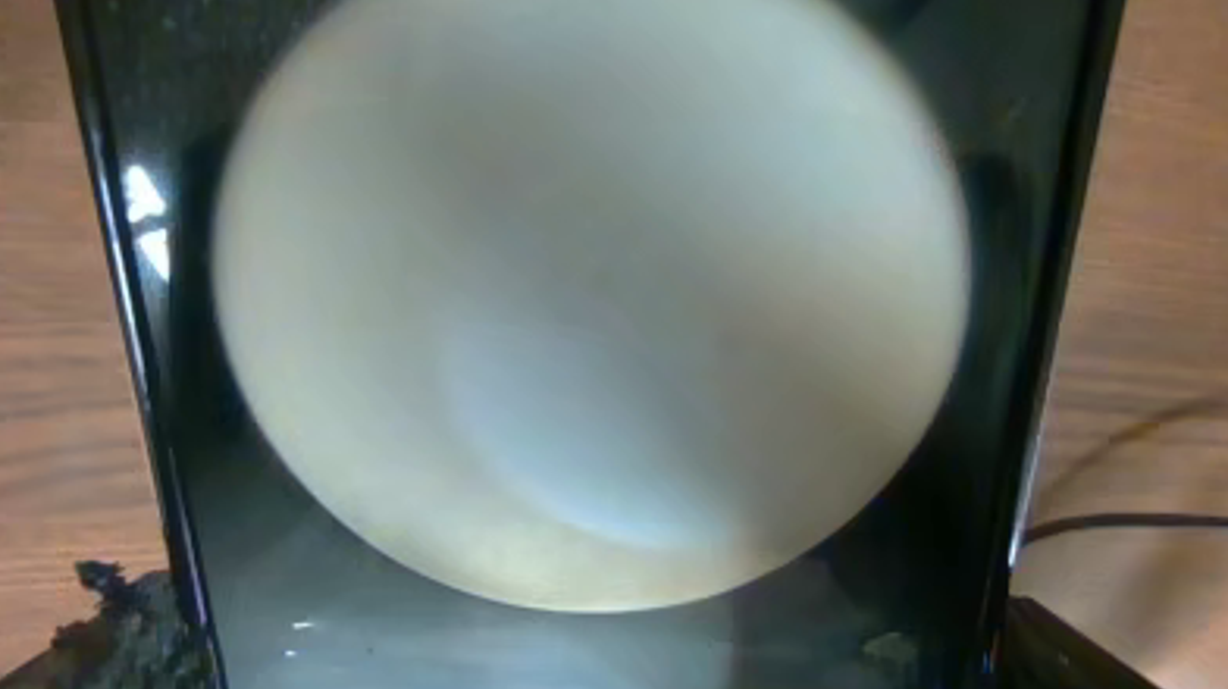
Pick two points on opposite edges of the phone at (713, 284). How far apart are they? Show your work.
Real size ≈ 7.2 cm
Edge pixels: (117, 284), (1063, 284)
Apparent size = 1063 - 117 = 946 px
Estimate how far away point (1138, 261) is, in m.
0.278
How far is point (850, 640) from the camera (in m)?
0.091
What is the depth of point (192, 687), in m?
0.090
